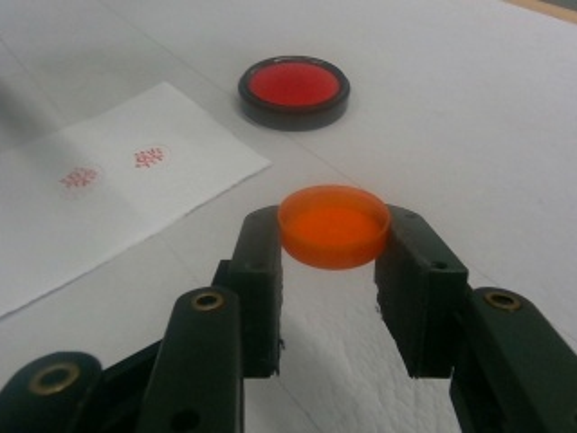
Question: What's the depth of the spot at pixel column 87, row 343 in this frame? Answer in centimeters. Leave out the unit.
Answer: 14

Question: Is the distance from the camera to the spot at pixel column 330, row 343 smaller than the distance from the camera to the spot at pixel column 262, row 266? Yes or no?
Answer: No

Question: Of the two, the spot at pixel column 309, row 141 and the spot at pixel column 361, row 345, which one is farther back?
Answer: spot at pixel column 309, row 141

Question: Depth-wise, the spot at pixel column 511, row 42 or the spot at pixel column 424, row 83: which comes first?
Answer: spot at pixel column 424, row 83

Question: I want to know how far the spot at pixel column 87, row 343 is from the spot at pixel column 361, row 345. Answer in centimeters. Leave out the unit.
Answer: 10

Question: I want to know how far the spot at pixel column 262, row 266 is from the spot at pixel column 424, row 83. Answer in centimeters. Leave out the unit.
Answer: 24

